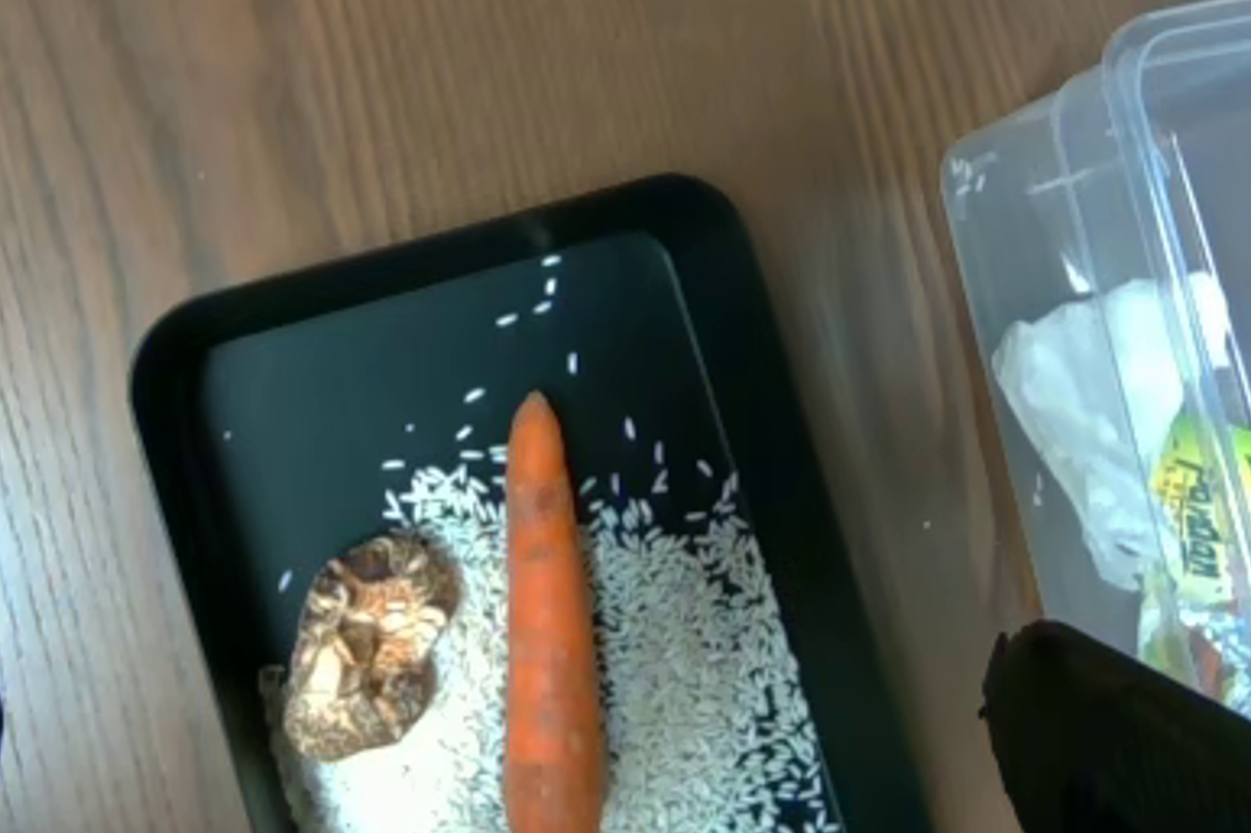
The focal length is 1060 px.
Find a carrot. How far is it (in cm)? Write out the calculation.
Location: (549, 698)
Endpoints: (510, 630), (591, 630)
Size in the image = 591 − 510 = 81 px
Physical size ≈ 2.4 cm
Depth = focal length × physical size / size in the image = 1060 × 2.4 / 81 = 31.4 cm
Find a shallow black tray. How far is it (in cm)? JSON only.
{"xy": [306, 374], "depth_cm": 32.4}
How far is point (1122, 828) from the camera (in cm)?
8.0
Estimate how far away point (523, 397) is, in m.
0.34
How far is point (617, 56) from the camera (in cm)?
36.3
